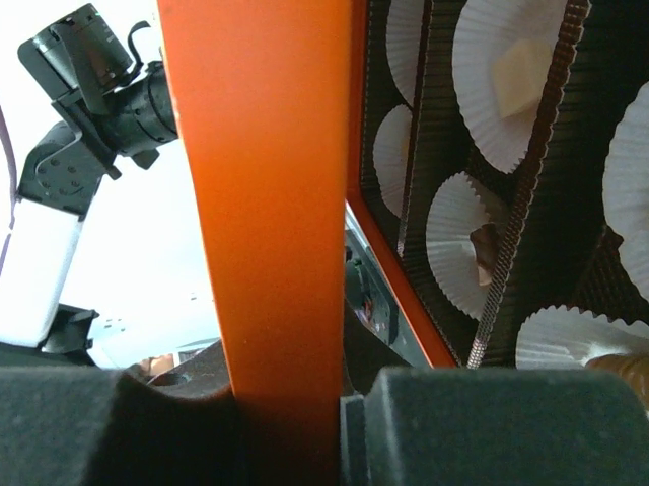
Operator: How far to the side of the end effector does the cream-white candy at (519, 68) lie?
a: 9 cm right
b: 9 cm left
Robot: a
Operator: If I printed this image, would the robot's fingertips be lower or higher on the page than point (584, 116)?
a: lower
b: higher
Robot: a
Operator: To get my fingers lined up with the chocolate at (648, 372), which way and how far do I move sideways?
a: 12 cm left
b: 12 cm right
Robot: b
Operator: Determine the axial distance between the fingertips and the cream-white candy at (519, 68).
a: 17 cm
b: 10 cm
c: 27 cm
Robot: b
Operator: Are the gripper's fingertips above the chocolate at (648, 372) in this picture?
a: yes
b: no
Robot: a
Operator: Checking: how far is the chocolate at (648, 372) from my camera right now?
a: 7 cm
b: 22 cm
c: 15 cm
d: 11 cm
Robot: c
